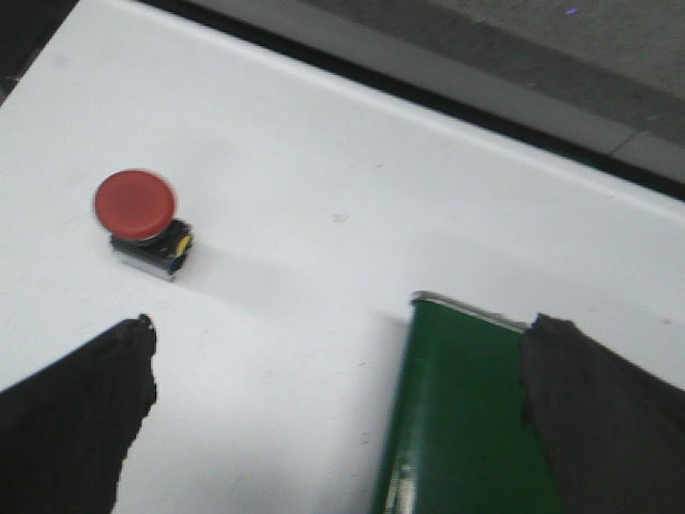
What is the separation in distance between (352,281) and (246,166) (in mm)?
106

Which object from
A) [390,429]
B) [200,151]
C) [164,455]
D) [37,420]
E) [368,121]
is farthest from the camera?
[368,121]

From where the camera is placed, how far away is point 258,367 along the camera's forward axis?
306 millimetres

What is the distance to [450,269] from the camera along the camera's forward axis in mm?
353

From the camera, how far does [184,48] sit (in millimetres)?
386

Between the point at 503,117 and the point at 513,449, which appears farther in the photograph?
the point at 503,117

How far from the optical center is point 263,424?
11.60 inches

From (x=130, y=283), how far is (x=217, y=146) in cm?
10.8

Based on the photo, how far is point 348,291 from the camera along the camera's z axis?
334 millimetres

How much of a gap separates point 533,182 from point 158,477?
313mm

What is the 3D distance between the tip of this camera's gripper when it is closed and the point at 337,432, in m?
0.198

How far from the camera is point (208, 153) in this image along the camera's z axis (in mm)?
356

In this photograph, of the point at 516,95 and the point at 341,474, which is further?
the point at 516,95

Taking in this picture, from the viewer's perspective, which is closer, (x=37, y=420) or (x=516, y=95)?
(x=37, y=420)

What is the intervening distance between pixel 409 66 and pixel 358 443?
25.7 centimetres

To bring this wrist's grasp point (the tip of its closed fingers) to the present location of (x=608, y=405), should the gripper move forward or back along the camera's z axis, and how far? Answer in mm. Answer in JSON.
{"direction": "back", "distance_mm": 35}

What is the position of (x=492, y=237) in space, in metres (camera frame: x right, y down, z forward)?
(0.104, 0.001, 0.369)

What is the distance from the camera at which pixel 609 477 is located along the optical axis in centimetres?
8.0

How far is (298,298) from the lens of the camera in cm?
32.6

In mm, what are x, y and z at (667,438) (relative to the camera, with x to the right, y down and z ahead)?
(41, 26, 68)

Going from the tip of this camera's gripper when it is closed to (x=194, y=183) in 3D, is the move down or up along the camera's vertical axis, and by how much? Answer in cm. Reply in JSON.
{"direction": "up", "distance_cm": 6.7}

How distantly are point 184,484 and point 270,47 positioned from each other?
29.9cm

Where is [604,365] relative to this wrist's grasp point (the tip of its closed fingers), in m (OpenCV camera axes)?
(0.045, -0.011, -0.026)

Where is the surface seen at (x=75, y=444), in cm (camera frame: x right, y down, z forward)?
(-3.8, 3.0, 7.5)

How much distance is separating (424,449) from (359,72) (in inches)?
10.82

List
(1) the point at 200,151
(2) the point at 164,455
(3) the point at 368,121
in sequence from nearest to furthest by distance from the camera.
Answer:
(2) the point at 164,455 → (1) the point at 200,151 → (3) the point at 368,121

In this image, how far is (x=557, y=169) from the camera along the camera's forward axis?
404 mm
